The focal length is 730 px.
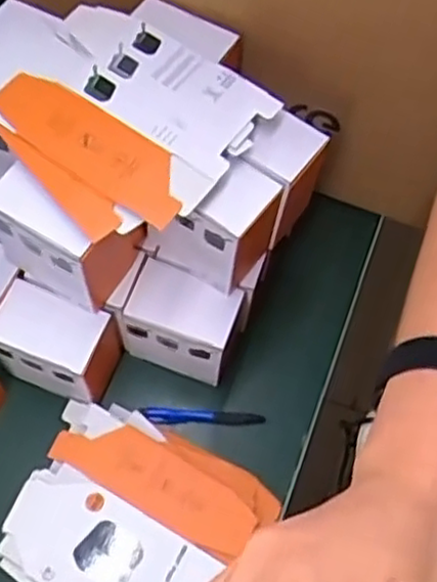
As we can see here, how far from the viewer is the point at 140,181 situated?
55.0 cm

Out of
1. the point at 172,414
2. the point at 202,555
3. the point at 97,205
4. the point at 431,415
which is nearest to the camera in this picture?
the point at 431,415

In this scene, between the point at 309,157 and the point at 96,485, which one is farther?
the point at 96,485

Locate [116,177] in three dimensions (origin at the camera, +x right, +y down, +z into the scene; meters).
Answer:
(-0.078, -0.087, 0.550)

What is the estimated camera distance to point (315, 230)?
787 millimetres

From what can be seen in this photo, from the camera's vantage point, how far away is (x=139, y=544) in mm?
641

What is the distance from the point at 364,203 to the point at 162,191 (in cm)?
33.5

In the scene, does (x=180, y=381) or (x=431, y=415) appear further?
(x=180, y=381)

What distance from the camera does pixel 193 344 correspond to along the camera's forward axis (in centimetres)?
65.9

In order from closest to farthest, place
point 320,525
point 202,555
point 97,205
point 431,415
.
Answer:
point 320,525 → point 431,415 → point 97,205 → point 202,555

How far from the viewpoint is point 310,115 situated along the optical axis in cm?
71.3

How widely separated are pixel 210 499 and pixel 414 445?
339 millimetres

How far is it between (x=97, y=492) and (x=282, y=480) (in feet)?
0.587

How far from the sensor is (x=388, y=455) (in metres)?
0.348

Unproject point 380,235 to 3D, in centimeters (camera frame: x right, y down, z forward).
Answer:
(18.0, -6.2, 80.8)

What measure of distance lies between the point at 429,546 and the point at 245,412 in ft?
1.378

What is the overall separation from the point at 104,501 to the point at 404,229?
43.2 centimetres

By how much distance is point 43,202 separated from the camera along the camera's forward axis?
558mm

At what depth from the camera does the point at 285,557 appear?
0.286 metres

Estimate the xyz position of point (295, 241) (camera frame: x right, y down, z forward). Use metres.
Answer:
(0.082, -0.053, 0.773)

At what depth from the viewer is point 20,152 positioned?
56.2 centimetres

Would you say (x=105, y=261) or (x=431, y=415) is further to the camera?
(x=105, y=261)

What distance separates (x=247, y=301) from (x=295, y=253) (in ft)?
0.355
